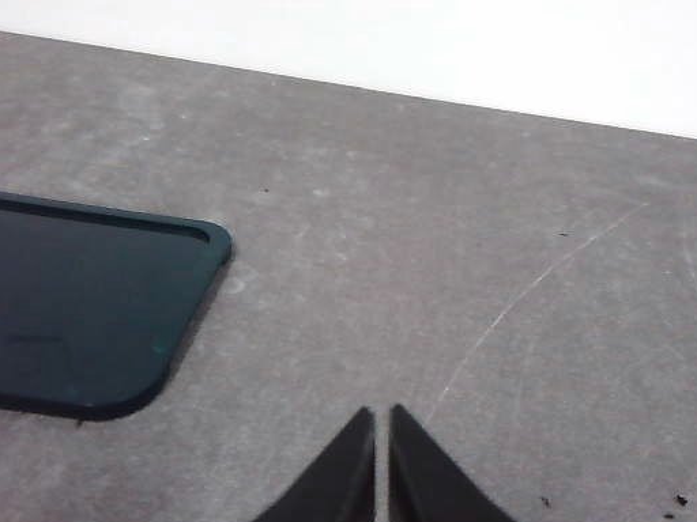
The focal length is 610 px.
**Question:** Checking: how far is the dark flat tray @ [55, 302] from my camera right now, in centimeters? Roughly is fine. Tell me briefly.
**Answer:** The camera sees the dark flat tray @ [55, 302] at a depth of 32 centimeters.

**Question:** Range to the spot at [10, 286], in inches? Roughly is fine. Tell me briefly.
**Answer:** Relative to the camera, the spot at [10, 286] sits at a depth of 13 inches.

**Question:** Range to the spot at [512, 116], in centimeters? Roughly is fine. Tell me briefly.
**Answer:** In camera coordinates, the spot at [512, 116] has a depth of 67 centimeters.

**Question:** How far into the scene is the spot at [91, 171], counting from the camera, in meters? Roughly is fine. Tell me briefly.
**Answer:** Along the camera's viewing axis, the spot at [91, 171] is 0.44 meters out.

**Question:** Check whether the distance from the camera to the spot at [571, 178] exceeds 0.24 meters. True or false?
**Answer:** true

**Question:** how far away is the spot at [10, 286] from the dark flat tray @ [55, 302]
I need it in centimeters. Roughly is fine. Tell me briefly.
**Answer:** distance from the dark flat tray @ [55, 302] to the spot at [10, 286] is roughly 3 centimeters

